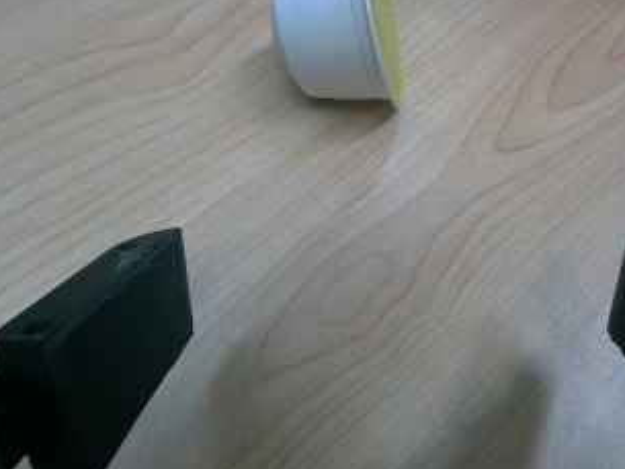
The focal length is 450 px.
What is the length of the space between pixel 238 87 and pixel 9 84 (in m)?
0.077

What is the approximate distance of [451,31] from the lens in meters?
0.165

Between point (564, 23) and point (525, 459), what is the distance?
0.524 feet

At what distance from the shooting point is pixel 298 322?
0.377ft

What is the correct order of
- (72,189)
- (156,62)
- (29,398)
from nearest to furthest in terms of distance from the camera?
1. (29,398)
2. (72,189)
3. (156,62)

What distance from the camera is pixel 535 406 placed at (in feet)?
0.331

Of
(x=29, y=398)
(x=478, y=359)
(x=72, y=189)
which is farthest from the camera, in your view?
(x=72, y=189)

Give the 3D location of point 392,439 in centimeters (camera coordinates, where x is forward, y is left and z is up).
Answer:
(10.0, -1.8, -4.7)

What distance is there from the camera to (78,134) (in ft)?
0.489

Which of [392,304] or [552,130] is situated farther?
[552,130]

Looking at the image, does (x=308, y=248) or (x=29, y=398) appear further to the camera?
(x=308, y=248)

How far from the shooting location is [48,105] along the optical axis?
15.6 cm

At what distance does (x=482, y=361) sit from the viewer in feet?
0.351

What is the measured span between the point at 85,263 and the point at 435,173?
103 mm

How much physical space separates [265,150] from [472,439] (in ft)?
0.326

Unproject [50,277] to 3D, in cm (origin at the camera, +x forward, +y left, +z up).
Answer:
(12.5, 6.9, -1.1)

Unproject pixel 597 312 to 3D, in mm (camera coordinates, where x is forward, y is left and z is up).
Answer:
(110, -76, -21)

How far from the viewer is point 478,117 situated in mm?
144

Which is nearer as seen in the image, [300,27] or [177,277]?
[177,277]

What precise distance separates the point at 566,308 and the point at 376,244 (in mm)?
54

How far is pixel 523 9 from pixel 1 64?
19.5 cm

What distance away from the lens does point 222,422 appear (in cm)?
10.5

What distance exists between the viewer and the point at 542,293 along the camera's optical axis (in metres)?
0.114
